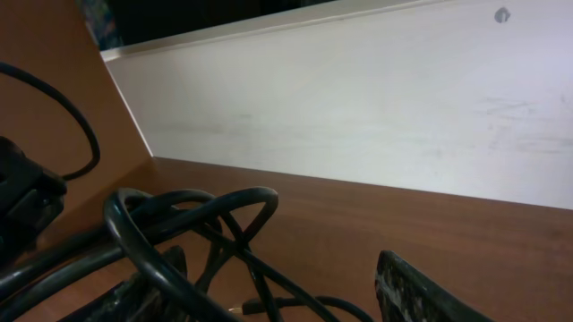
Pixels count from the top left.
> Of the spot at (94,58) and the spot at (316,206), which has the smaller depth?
The nearer one is the spot at (316,206).
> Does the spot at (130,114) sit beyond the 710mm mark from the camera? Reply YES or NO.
YES
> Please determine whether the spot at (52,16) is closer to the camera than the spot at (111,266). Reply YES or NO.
NO
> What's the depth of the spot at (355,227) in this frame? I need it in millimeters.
575mm.
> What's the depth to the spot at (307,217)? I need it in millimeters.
Depth: 631mm.
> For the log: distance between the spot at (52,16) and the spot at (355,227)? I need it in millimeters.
About 967mm apart.
